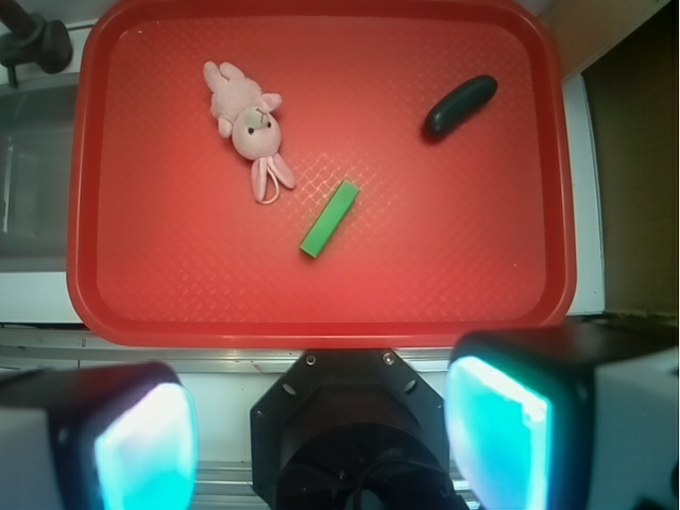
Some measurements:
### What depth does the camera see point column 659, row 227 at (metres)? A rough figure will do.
Approximately 0.25 metres.

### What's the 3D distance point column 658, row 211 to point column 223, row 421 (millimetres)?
Around 387 millimetres.

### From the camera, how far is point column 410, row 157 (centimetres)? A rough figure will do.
Approximately 30 centimetres.

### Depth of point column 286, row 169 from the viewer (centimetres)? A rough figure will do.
Roughly 29 centimetres.

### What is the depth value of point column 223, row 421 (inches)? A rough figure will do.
Estimated at 11 inches.

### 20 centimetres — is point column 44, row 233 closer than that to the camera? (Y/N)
N

